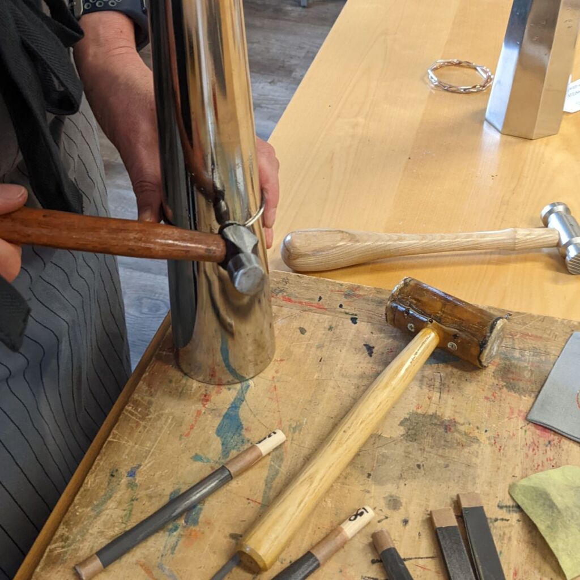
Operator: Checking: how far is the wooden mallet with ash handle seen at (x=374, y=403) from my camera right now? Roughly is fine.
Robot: about 72 cm
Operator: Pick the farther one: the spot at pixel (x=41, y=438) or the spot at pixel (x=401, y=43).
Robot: the spot at pixel (x=401, y=43)
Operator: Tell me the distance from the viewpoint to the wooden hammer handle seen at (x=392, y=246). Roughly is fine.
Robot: about 84 cm
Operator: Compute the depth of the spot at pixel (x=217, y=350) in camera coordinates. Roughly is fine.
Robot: about 74 cm
